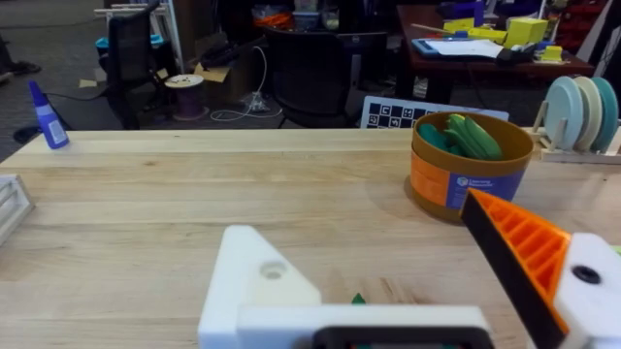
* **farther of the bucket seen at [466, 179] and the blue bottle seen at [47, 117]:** blue bottle
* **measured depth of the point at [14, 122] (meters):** 2.686
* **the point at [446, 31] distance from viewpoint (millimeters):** 1713
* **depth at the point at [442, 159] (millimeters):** 400
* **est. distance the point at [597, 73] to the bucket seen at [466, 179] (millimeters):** 2499
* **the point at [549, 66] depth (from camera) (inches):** 54.1
